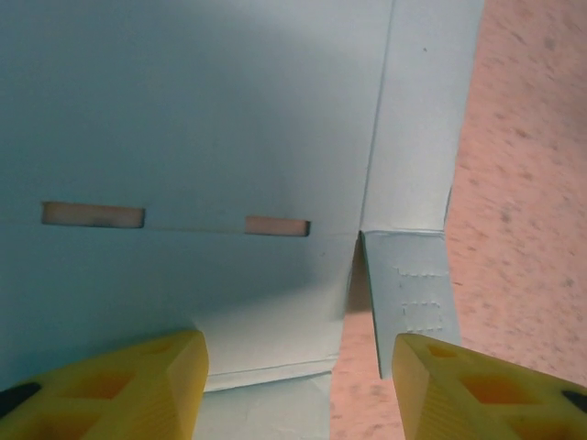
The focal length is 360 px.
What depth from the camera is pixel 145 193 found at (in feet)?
0.262

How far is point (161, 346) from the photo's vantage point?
81mm

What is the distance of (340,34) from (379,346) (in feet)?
0.286

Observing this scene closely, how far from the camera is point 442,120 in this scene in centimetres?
12.0

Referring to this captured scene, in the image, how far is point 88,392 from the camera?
0.068m

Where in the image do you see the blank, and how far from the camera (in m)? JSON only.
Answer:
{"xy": [229, 137], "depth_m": 0.087}

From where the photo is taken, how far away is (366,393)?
12.7cm

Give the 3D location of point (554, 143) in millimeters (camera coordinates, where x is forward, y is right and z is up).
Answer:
(157, 116, 34)

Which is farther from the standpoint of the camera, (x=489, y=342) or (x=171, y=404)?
(x=489, y=342)

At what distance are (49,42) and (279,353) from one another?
9.1 centimetres

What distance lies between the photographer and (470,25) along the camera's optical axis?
120 millimetres

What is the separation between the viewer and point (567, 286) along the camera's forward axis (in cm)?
18.3

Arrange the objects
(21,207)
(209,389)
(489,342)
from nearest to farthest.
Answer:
(21,207) → (209,389) → (489,342)

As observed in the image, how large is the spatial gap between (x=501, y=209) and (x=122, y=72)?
0.144m

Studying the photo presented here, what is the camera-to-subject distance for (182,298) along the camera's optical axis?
87 mm

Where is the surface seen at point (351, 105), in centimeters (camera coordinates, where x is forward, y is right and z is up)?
(10.1, 1.7, 3.2)

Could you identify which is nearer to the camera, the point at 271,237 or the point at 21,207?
the point at 21,207

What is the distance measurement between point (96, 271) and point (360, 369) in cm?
9.0
